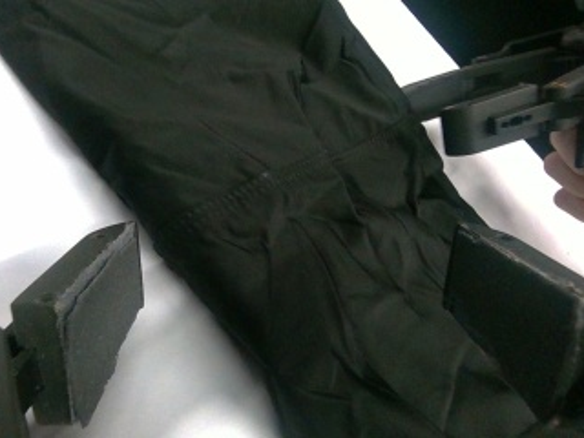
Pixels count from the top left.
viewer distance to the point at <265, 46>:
8 inches
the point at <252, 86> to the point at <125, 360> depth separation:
3 inches
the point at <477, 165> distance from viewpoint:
12 inches
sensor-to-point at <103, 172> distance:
4 inches
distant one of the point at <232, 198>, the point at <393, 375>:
the point at <393, 375>
